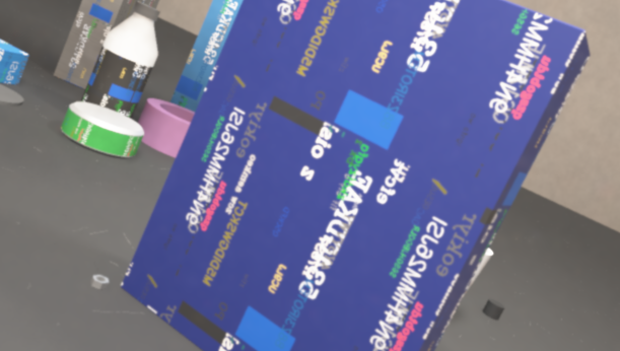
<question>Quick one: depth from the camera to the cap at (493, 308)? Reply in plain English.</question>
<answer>About 75 centimetres from the camera.</answer>
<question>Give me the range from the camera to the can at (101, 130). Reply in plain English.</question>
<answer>Roughly 68 centimetres.</answer>
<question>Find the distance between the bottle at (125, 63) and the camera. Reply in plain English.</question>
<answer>76 centimetres or so.</answer>
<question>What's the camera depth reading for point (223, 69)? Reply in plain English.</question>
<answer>39 centimetres.</answer>
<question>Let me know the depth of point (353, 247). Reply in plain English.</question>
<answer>That's 35 centimetres.</answer>
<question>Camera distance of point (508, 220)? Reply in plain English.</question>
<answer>The camera is 187 centimetres from point (508, 220).</answer>
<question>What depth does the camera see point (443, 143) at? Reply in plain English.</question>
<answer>Somewhere near 33 centimetres.</answer>
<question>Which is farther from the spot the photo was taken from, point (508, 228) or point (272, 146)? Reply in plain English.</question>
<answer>Farther: point (508, 228)</answer>
